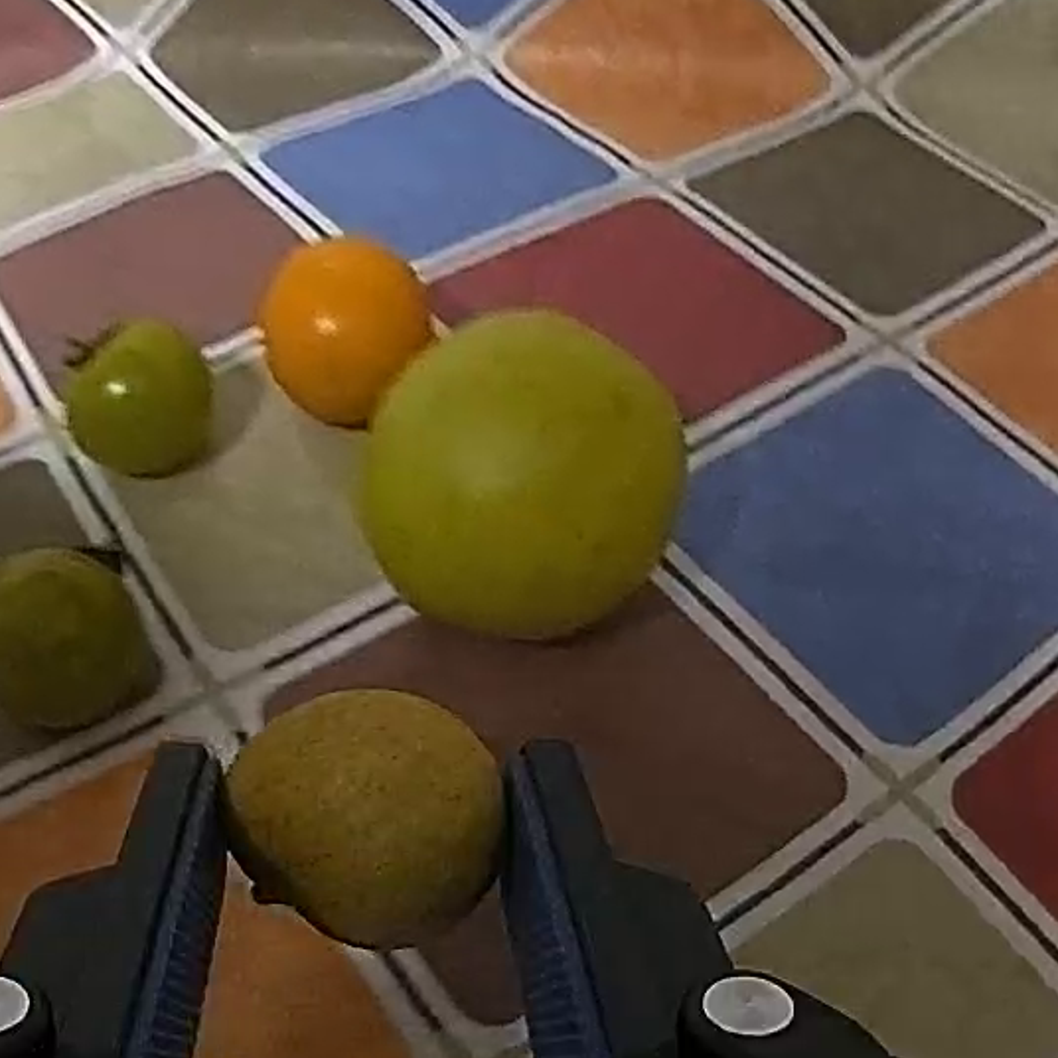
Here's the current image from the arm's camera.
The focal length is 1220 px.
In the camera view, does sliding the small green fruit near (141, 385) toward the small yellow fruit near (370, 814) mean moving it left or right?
Right
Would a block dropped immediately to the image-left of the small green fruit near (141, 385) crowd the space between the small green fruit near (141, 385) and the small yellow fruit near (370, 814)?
No
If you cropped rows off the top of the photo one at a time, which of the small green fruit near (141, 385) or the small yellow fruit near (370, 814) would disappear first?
The small green fruit
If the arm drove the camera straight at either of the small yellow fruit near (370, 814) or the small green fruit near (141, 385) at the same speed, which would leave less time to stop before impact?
The small yellow fruit
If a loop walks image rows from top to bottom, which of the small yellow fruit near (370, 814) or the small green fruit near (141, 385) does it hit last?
The small yellow fruit
